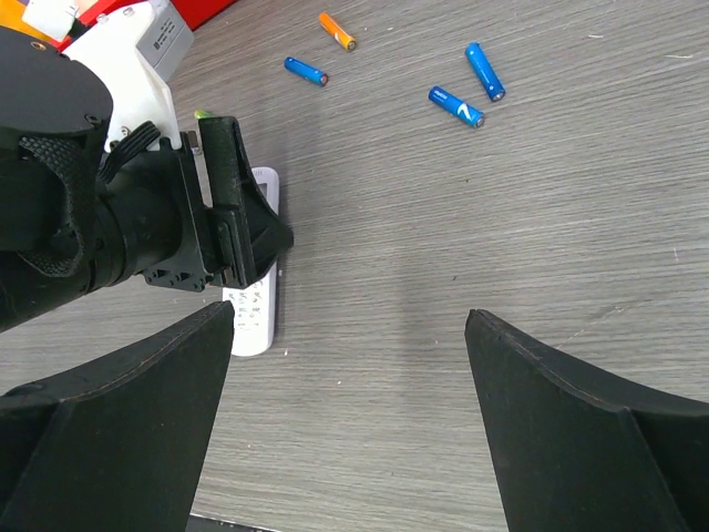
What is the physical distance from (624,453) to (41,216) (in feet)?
0.595

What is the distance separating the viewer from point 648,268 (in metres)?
0.237

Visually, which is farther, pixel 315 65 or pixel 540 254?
pixel 315 65

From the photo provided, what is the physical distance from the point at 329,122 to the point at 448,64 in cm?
9.7

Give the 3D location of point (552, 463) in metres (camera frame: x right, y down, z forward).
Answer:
(0.039, 0.039, 0.085)

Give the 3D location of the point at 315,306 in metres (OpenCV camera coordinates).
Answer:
(-0.030, 0.030, 0.321)

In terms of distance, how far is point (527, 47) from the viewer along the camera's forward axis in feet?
0.922

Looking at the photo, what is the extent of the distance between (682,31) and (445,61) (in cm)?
13.7

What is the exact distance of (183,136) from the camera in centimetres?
22.5

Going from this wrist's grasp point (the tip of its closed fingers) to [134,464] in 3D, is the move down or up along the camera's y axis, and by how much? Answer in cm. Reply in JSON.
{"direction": "down", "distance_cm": 2.1}

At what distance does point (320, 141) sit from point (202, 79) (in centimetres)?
15.5

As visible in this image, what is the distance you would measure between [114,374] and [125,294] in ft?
1.201

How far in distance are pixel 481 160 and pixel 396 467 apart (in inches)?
8.18

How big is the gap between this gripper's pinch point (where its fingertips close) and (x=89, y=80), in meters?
0.125

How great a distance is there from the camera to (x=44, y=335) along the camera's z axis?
1.485ft

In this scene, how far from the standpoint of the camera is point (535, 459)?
0.093 meters

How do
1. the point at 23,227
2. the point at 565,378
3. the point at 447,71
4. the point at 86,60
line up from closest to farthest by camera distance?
the point at 565,378, the point at 23,227, the point at 86,60, the point at 447,71

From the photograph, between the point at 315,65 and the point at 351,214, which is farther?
the point at 315,65

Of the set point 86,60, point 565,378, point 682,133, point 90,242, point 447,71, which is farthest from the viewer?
point 447,71

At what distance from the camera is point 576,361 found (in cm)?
9.6

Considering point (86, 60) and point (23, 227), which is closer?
point (23, 227)

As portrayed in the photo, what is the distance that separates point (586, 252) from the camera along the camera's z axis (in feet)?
0.823

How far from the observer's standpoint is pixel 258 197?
27.9cm

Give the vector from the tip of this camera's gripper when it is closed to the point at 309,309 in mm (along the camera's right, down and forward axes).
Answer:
(-32, 15, 174)

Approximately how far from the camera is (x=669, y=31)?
0.248 meters

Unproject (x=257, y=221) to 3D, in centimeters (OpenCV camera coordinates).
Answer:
(-6.6, -3.0, 28.8)

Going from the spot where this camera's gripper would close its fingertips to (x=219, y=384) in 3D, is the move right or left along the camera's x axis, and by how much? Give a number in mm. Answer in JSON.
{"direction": "left", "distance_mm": 40}
